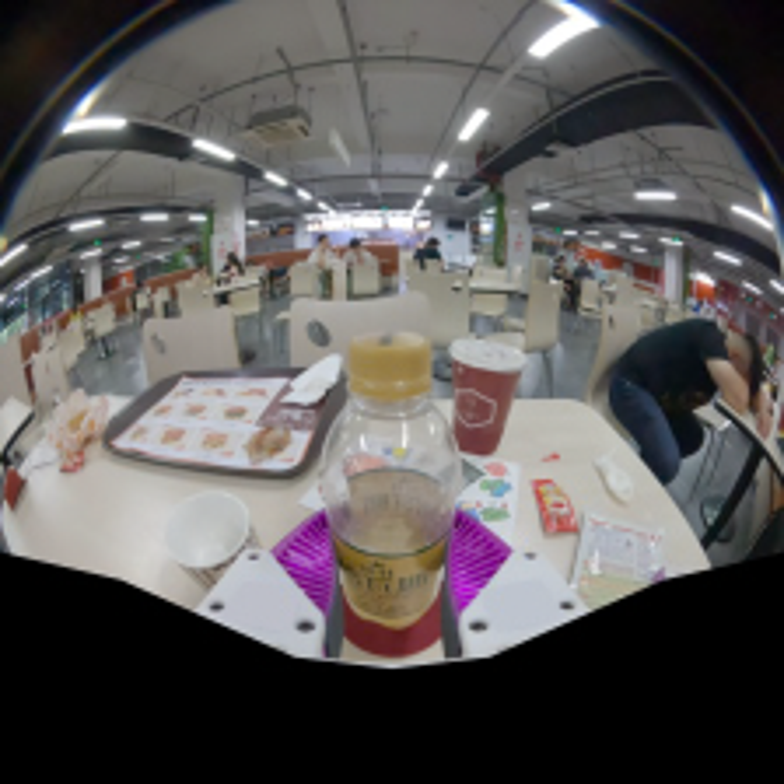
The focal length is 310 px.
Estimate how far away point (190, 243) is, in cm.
571.2
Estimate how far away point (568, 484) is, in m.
0.303
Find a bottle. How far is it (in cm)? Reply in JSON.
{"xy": [390, 463], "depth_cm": 8.9}
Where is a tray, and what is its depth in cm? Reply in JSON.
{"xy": [145, 397], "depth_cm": 44.7}
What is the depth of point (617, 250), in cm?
570.2
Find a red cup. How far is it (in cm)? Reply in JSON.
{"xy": [484, 376], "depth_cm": 30.8}
